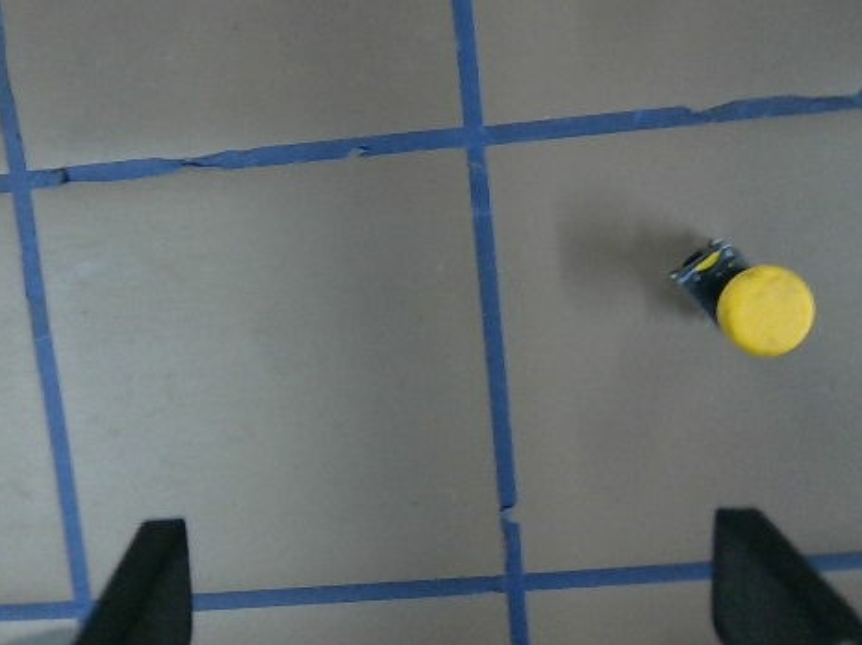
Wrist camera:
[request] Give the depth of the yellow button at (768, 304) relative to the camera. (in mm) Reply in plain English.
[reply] The yellow button at (768, 304) sits 360 millimetres from the camera.
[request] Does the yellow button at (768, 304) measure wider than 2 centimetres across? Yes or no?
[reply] Yes.
